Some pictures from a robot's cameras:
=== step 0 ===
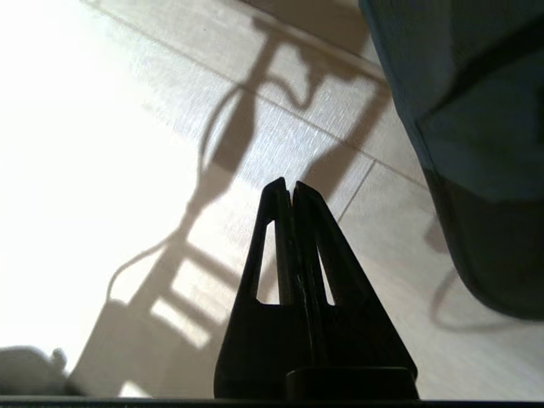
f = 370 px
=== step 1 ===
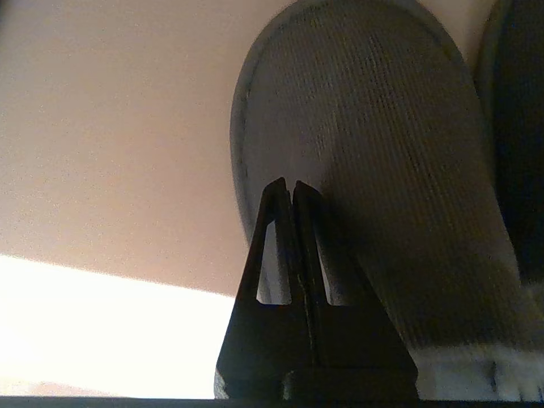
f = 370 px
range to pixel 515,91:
6 inches
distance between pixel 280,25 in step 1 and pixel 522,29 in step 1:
4 inches
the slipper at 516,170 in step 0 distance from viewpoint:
9 inches
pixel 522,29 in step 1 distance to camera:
6 inches
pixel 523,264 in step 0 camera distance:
9 inches
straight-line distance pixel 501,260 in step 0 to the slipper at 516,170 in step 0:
2 inches
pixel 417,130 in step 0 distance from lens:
10 inches
